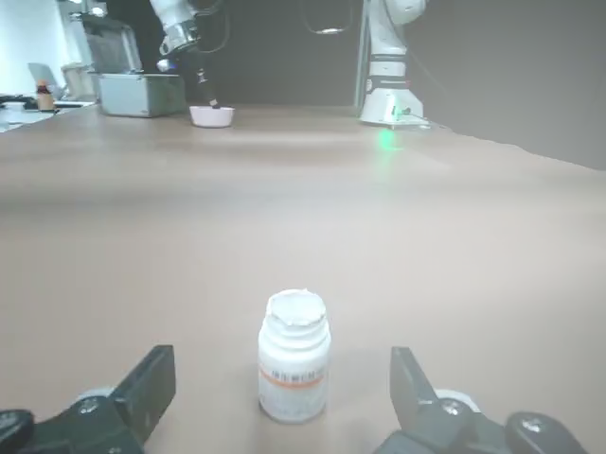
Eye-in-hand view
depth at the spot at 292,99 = 1763 millimetres
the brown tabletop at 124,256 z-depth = 312 millimetres
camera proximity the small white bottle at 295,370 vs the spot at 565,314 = the small white bottle at 295,370
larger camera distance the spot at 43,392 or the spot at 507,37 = the spot at 507,37
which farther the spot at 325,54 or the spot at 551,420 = the spot at 325,54
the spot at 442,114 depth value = 1154 millimetres
